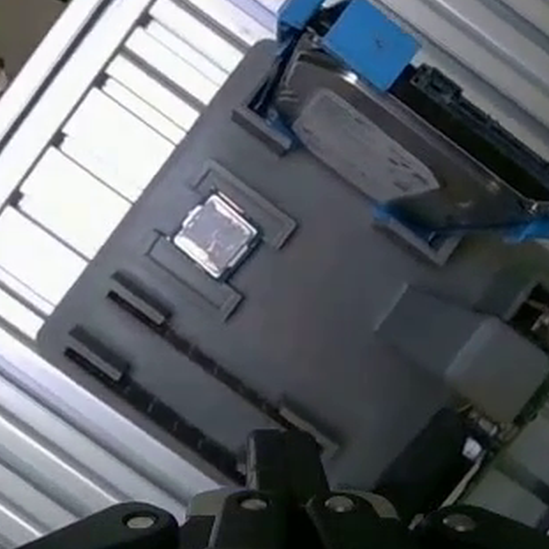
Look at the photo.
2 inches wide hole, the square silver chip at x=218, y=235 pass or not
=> Yes
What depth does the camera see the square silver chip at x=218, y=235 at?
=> Close to 35.6 centimeters.
